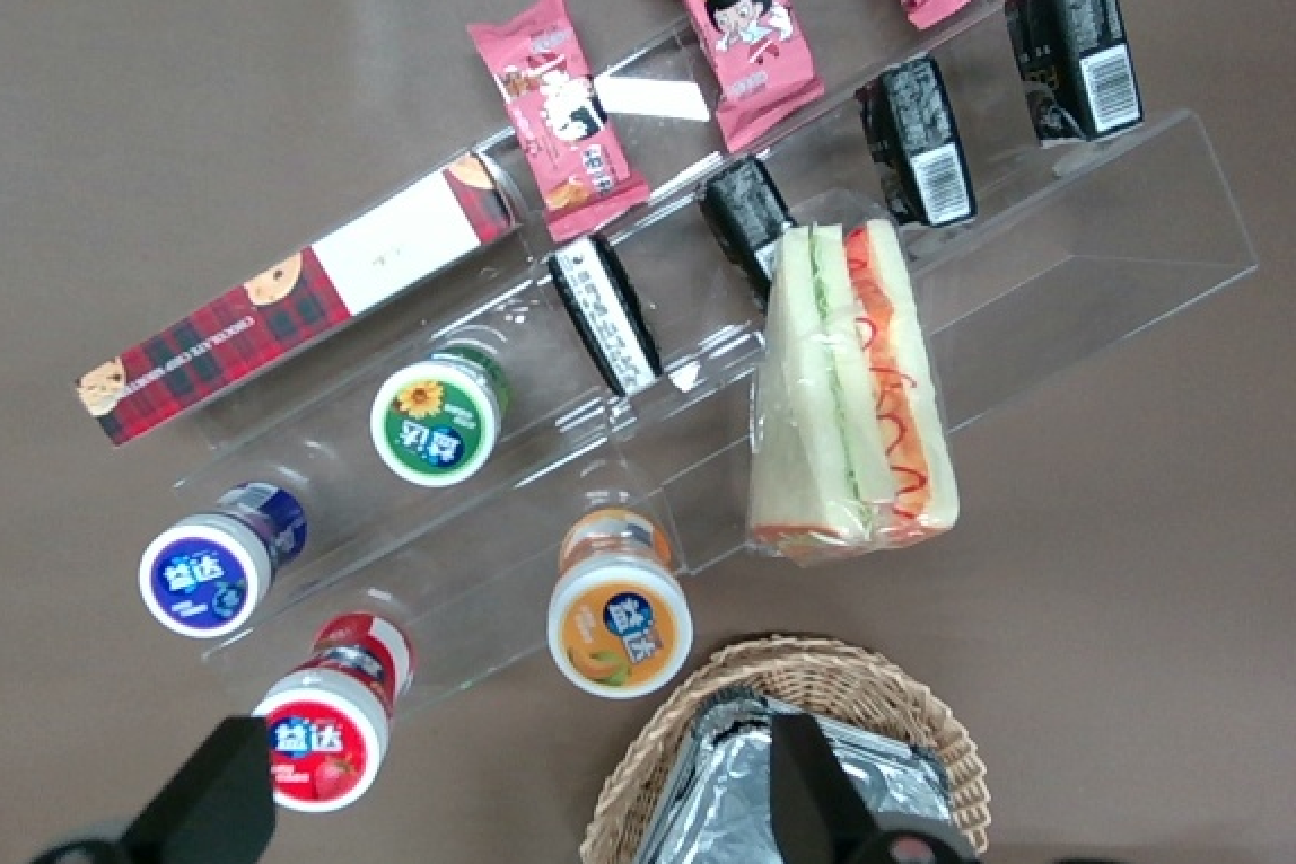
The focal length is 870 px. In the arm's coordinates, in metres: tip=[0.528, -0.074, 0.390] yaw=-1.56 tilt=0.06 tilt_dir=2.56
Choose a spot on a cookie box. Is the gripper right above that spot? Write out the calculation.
Cookie box: at (281, 312)
Where the gripper would land: (592, 399)
Gap right in the image ≈ -0.148 m
Gap up in the image ≈ 0.061 m
Image right, in the arm's axes = (cos(yaw), sin(yaw)) = (cos(-1.56), sin(-1.56)) = (0.011, -1.000)
Image up, in the arm's axes = (-sin(yaw), cos(yaw)) = (1.000, 0.011)
Move = gap right × image right + gap up × image up = -0.148 × (0.011, -1.000) + 0.061 × (1.000, 0.011) = (0.059, 0.149) m
Target = tip + move = (0.528, -0.074) + (0.059, 0.149) = (0.587, 0.075) m
Length of the move = √(0.059² + 0.149²) = 0.160 m
Lined up (within 0.02 m)? 0.160 ≥ 0.02, so no
